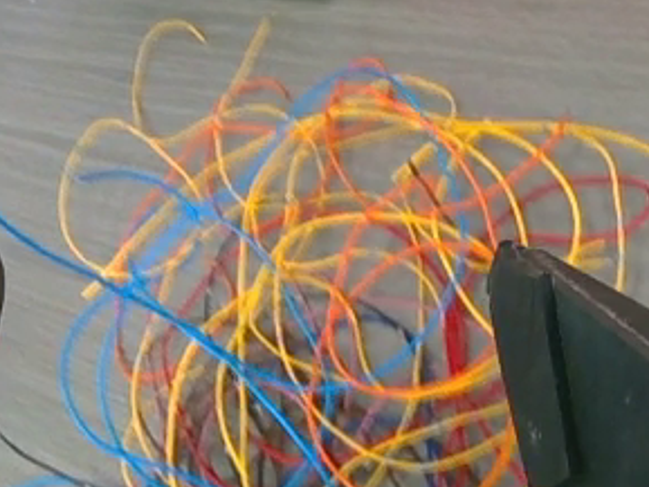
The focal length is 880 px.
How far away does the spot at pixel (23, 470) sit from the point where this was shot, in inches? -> 16.6
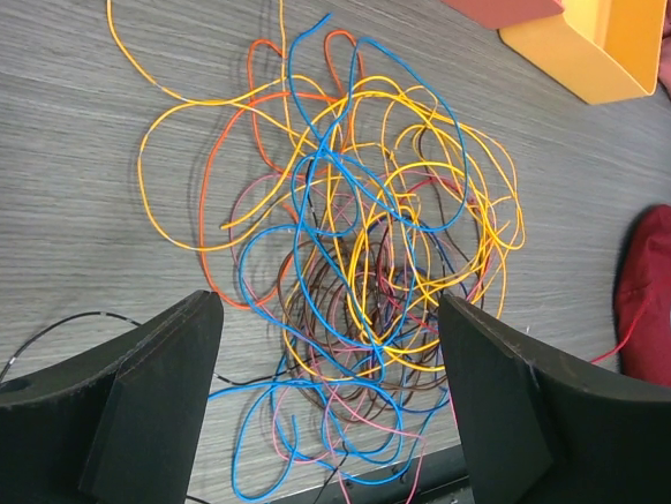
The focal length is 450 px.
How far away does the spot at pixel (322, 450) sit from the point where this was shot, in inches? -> 12.1
